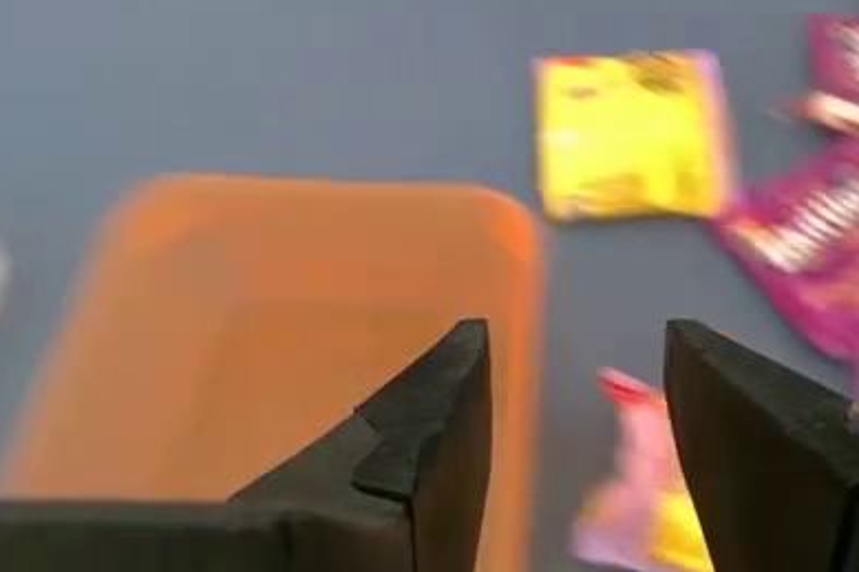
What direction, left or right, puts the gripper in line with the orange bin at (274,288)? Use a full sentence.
To line up with the orange bin at (274,288), the gripper must shift left.
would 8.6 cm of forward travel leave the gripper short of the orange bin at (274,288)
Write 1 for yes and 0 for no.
1
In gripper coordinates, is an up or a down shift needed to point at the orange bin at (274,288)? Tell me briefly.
Go down.
